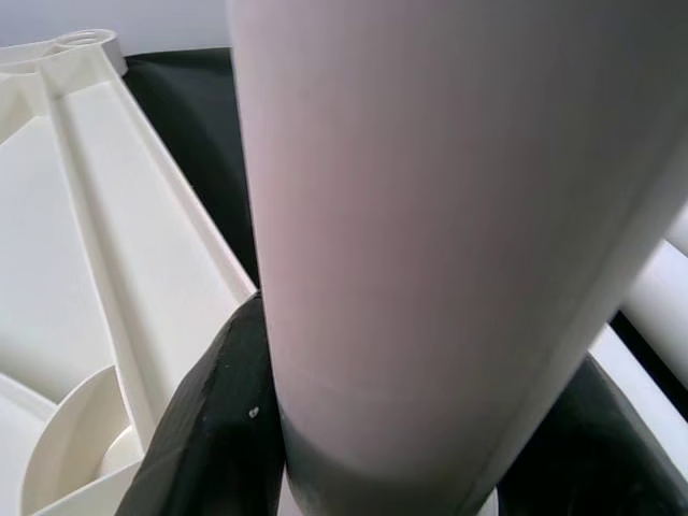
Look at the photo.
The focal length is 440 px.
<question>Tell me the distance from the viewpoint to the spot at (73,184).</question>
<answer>21.8 centimetres.</answer>
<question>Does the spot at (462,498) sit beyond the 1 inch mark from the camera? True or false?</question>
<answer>True.</answer>
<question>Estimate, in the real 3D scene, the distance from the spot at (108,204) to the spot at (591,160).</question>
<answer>21.2 centimetres.</answer>
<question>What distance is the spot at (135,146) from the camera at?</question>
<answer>24.4 centimetres.</answer>
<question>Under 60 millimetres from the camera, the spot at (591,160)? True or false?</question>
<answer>True.</answer>
